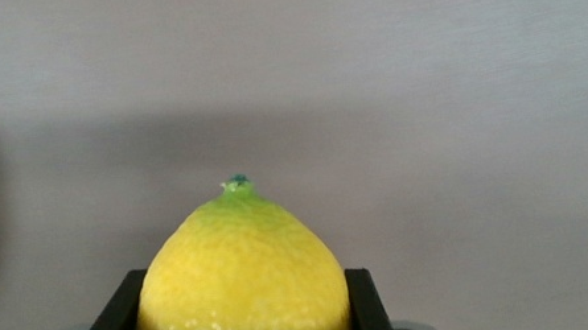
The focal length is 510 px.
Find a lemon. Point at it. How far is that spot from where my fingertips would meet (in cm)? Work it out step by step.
Where the fingertips would meet: pixel (249, 288), depth ≈ 16.4 cm
Lemon: pixel (243, 328), depth ≈ 11.6 cm
Forward = object depth − fingertip depth = 11.6 − 16.4 = -4.8 cm
Right of the fingertips ≈ 0.2 cm
Down from the fingertips ≈ -0.8 cm
Total distance = √(forward² + right² + down²) = √((-4.8)² + 0.2² + (-0.8)²) = 4.9 cm
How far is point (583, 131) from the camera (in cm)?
24.0
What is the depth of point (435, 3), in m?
0.24
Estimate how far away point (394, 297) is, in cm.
25.4
